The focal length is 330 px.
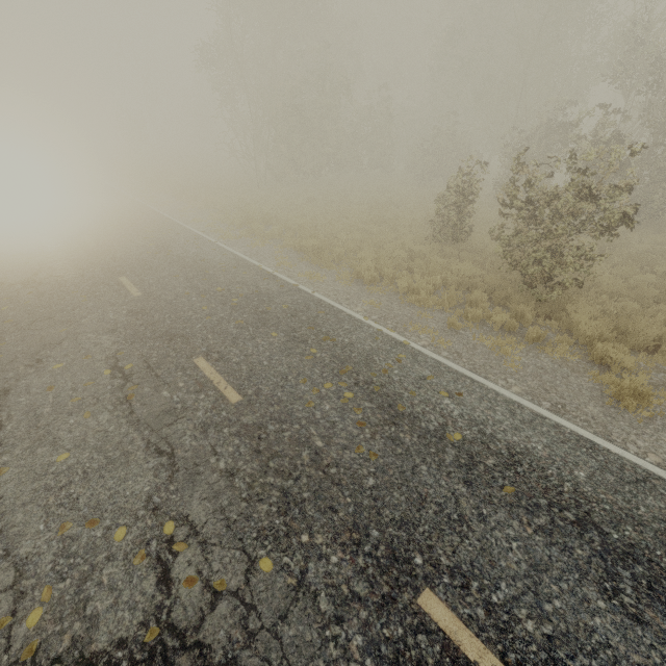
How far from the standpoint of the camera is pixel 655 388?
20.4 ft

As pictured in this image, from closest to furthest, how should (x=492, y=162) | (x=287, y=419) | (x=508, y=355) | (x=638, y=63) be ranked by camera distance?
(x=287, y=419) < (x=508, y=355) < (x=638, y=63) < (x=492, y=162)

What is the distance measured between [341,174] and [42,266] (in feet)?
70.7

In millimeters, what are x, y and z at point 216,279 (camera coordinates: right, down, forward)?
(-3275, -1513, 9398)

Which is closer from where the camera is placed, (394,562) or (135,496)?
(394,562)

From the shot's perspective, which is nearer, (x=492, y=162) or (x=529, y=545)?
(x=529, y=545)

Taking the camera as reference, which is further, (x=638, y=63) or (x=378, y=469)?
(x=638, y=63)

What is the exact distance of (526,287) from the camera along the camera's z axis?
8516 mm

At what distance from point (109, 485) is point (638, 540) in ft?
20.3

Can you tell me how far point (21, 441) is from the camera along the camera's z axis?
4668 mm

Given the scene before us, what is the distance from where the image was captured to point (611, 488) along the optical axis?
167 inches

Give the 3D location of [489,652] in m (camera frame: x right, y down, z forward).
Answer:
(1.34, 2.74, 2.85)

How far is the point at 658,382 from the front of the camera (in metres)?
6.38

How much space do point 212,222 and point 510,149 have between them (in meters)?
16.4

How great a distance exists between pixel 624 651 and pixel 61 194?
26082mm

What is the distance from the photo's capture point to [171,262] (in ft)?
33.9

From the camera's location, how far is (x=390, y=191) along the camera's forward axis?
71.4ft

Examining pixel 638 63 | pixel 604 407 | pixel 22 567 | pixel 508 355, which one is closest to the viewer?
pixel 22 567

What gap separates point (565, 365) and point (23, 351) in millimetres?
10704

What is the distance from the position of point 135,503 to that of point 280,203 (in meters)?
16.1

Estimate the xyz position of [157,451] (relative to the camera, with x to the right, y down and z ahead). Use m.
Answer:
(-2.38, 1.60, 4.52)

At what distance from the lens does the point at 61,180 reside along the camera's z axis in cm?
2259

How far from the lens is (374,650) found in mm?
2852
